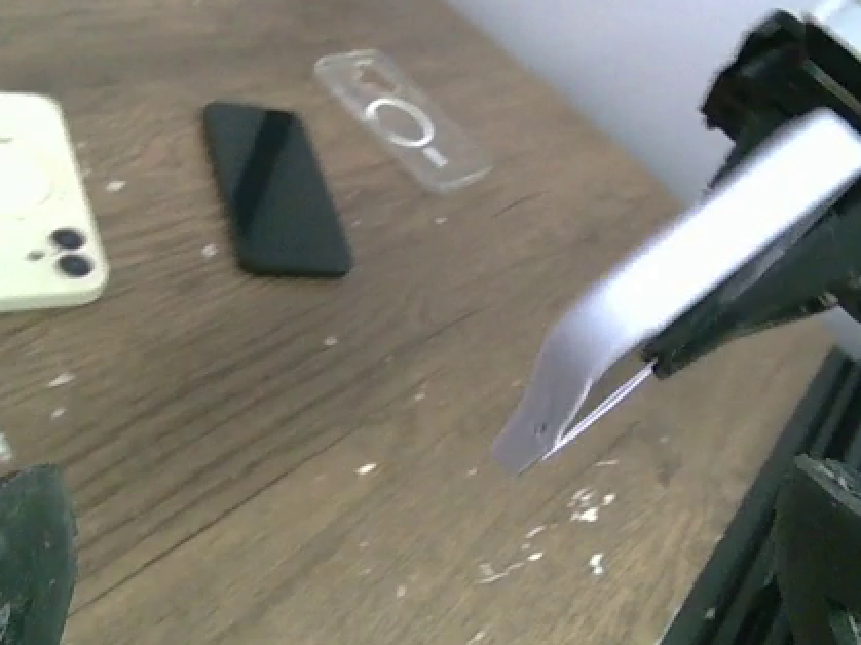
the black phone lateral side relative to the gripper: left
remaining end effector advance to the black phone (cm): 36.9
